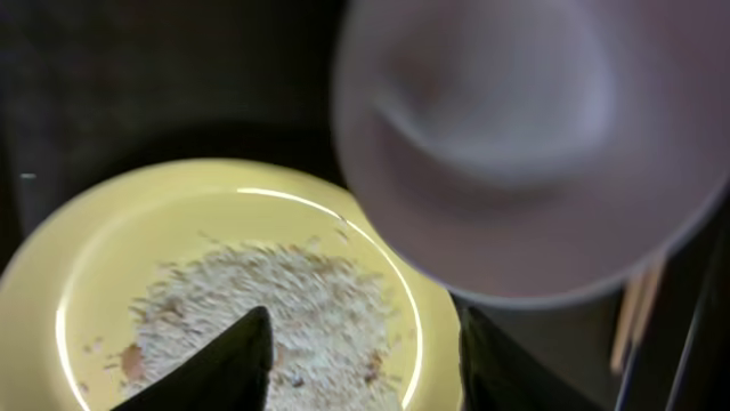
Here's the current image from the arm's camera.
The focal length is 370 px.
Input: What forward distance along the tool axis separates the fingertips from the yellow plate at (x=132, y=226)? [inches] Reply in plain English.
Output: 2.1 inches.
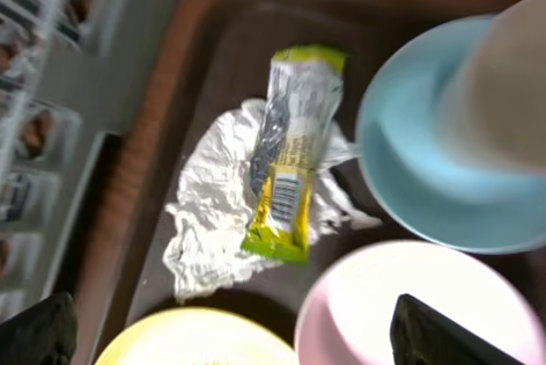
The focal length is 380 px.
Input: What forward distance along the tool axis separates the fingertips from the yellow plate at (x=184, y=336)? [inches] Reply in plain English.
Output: 5.0 inches.
